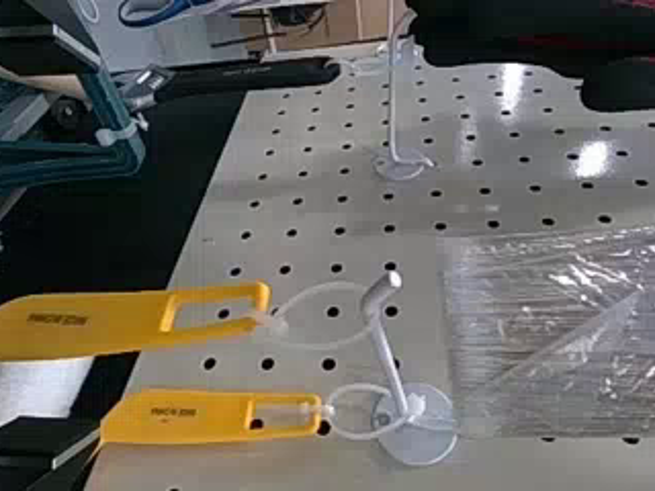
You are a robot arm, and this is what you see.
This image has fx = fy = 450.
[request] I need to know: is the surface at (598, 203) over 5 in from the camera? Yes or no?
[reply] yes
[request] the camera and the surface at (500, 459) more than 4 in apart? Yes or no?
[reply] yes
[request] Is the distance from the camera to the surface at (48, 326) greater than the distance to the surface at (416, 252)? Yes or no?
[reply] no
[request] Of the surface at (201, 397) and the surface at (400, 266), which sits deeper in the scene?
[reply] I think the surface at (400, 266).
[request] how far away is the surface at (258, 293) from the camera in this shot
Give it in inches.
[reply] Around 4.9 in.
